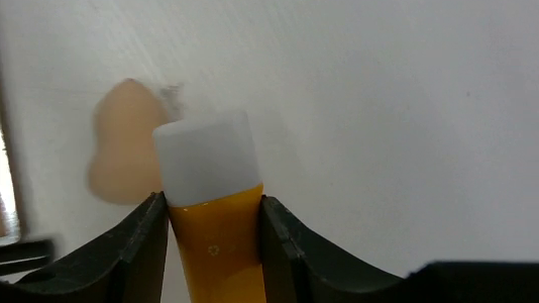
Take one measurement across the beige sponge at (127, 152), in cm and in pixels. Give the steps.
Real size ≈ 5.4 cm
Endpoints: (122, 203), (135, 80)
Size in pixels = √((135 - 122)² + (203 - 80)²) = 124 px
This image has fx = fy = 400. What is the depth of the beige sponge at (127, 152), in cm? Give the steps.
Distance from the camera = focal length × real size / size in pixels = 400 × 5.4 / 124 = 17.4 cm
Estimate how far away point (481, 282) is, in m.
0.032
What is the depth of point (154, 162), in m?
0.170
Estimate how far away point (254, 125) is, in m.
0.204
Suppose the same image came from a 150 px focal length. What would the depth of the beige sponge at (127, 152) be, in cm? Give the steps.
Distance from the camera = focal length × real size / size in pixels = 150 × 5.4 / 124 = 6.5 cm
